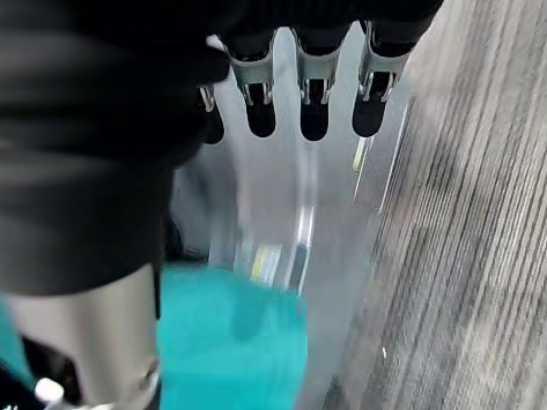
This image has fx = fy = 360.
Check if the surface at x=113, y=193 is closer to camera than the surface at x=459, y=87. Answer in JSON.
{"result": true}
Check if the surface at x=545, y=77 is closer to camera than the surface at x=31, y=336. Answer in JSON.
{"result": false}
Check if the surface at x=15, y=363 is closer to camera than the surface at x=332, y=401. Answer in JSON.
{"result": true}
Say the depth of the surface at x=60, y=384. Answer in cm. Answer in JSON.
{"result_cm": 7.1}
Kindly provide the distance between the surface at x=545, y=77 and the surface at x=31, y=336. Answer in cm. Answer in JSON.
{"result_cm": 44.4}
